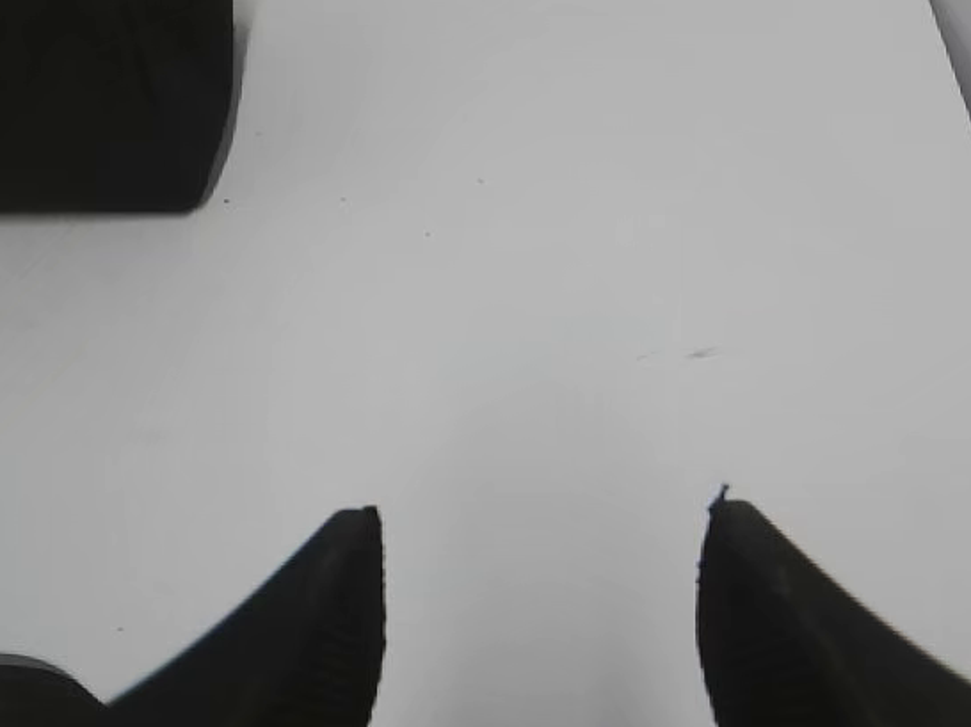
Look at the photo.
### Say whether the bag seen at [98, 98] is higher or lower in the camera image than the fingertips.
higher

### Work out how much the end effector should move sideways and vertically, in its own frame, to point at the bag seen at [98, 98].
17.8 cm left, 3.4 cm up

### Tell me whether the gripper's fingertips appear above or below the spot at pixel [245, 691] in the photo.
above

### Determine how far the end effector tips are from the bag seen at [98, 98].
33.6 cm

